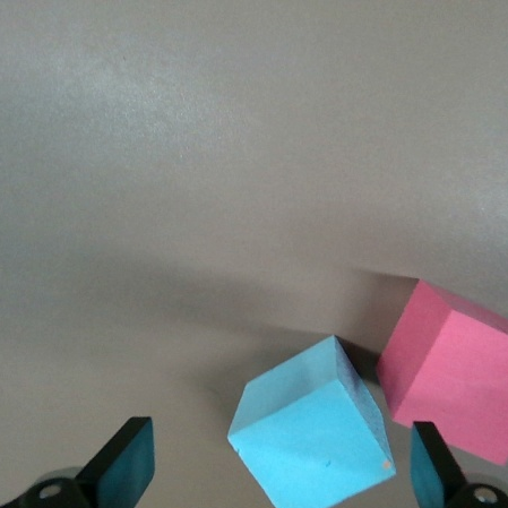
To get my fingers lined up with the light blue block, which way and how far do I move sideways? No need to be exact. 0.01 m right
Along the gripper's forward direction, how far do the fingertips have left to the light blue block? No need to be exact. 0.04 m
